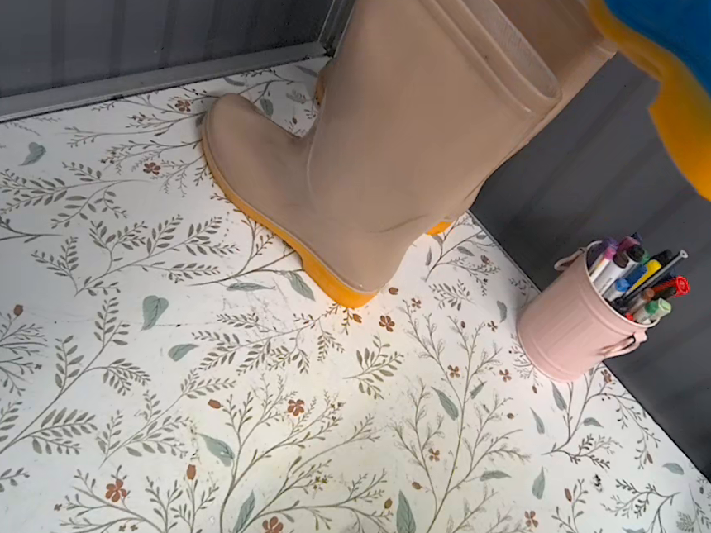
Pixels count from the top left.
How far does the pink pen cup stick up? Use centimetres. About 10cm.
